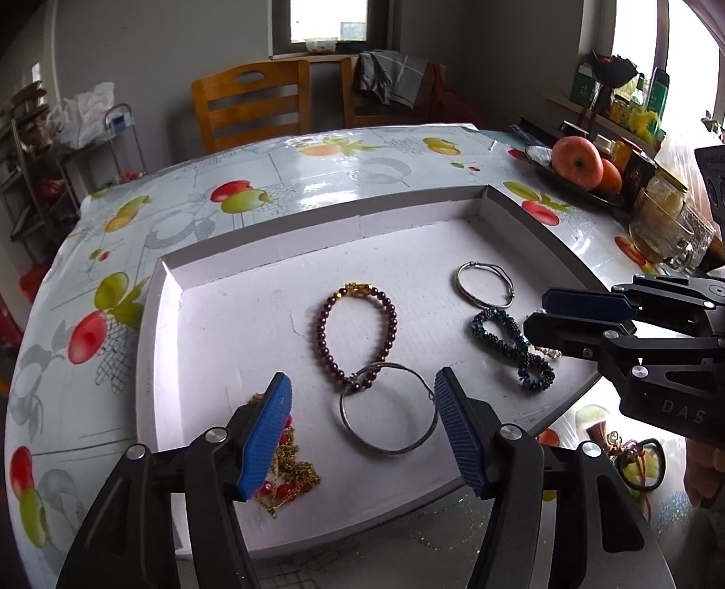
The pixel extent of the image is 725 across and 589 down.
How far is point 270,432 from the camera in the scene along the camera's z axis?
88 mm

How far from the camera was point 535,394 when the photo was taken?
0.151 metres

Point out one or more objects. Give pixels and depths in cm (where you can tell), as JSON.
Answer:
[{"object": "white shallow tray", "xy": [250, 351], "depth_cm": 16.9}, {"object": "silver bangle", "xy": [389, 408]}, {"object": "maroon bead bracelet", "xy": [357, 327]}, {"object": "blue beaded bracelet", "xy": [513, 341]}]

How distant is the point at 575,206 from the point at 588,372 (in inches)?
12.08

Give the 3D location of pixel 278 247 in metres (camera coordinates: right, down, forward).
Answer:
(-0.064, -0.036, 0.216)

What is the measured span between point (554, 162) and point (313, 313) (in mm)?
420

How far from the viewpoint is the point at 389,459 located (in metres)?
0.128

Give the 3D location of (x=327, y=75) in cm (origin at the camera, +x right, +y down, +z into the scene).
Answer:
(-13.8, -85.9, 91.1)

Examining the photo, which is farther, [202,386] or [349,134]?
[349,134]

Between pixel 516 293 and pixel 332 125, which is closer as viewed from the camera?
pixel 516 293

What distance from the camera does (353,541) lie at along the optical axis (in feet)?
0.328

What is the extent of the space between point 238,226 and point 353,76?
96.2 centimetres

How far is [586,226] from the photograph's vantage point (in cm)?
30.4

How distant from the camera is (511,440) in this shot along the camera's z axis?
0.066 meters

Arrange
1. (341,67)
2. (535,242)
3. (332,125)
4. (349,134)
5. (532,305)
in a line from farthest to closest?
(332,125) → (341,67) → (349,134) → (535,242) → (532,305)

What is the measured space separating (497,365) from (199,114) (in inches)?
42.87

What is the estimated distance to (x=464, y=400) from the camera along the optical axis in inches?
3.48

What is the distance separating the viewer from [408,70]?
883mm
